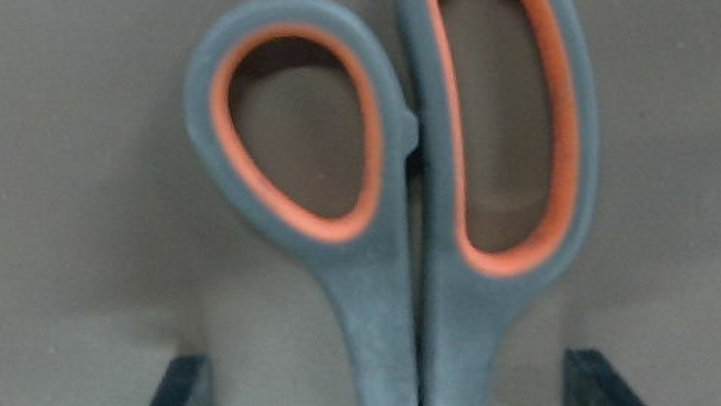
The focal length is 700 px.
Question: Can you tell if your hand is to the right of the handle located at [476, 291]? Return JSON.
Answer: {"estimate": false}

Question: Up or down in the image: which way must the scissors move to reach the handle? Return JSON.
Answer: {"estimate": "up"}

